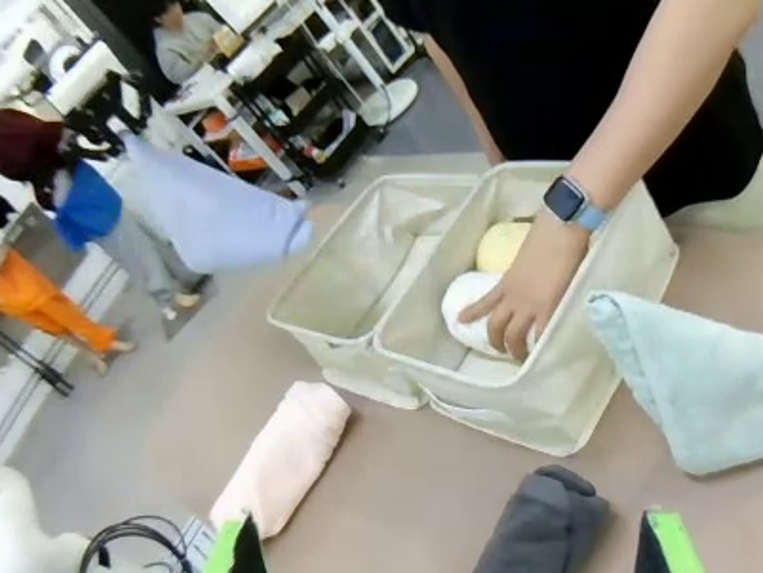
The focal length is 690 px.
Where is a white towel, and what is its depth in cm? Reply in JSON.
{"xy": [286, 459], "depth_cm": 82.6}
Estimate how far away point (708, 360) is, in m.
0.517
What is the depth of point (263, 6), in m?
3.114
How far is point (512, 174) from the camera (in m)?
0.805
